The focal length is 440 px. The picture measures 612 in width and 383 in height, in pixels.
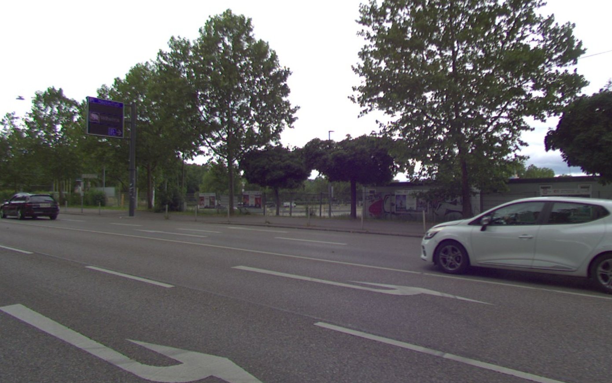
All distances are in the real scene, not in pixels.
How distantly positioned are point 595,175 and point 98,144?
3396cm

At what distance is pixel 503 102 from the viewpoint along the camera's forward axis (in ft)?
52.4

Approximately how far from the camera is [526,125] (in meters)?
16.2

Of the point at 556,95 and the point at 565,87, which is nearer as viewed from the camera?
the point at 556,95

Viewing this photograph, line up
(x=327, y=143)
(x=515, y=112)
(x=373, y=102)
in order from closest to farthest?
(x=515, y=112) < (x=373, y=102) < (x=327, y=143)

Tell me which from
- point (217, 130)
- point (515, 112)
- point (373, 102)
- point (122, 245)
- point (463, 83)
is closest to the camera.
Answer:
point (122, 245)

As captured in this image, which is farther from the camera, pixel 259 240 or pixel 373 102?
pixel 373 102

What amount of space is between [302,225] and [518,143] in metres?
10.8

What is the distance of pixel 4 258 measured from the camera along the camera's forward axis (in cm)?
1000

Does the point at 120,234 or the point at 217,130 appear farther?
the point at 217,130

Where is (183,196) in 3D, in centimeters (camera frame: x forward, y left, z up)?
(3706, 992, -41)

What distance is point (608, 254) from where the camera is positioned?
6.20 metres

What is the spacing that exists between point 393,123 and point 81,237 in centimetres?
1268

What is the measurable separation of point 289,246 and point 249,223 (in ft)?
37.9

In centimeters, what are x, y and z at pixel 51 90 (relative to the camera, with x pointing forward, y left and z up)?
(4935, 2704, 1051)

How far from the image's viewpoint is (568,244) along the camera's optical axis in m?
6.53

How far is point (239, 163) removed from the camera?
29.9 meters

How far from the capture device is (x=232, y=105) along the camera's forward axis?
28.6 metres

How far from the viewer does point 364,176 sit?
74.9ft

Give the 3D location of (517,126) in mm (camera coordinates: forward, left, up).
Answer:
(17373, -8711, 2598)

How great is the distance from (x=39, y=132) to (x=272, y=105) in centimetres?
3177

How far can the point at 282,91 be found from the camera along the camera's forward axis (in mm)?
32100

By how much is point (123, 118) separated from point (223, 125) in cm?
679
